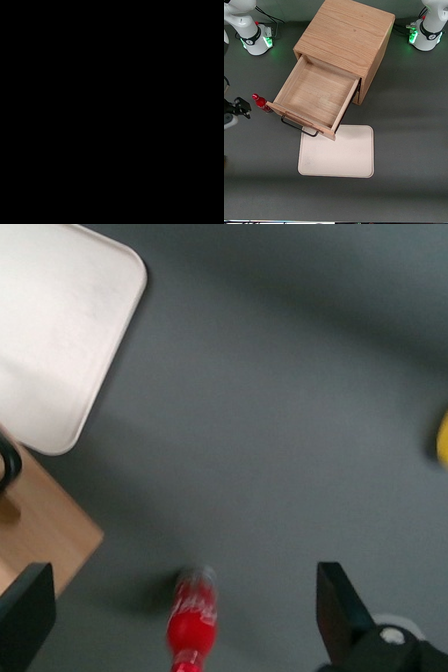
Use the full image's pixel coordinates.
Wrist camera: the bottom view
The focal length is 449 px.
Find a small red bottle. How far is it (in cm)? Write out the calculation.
Pixel: (189, 640)
Edges: (167, 630), (216, 633)
Size in the image = √((216 - 167)² + (633 - 630)²) = 49 px
Actual size ≈ 5.1 cm
Depth = focal length · actual size / size in the image = 449 · 5.1 / 49 = 46.7 cm
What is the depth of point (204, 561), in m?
0.58
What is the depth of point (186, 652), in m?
0.43
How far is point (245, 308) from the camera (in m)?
0.55
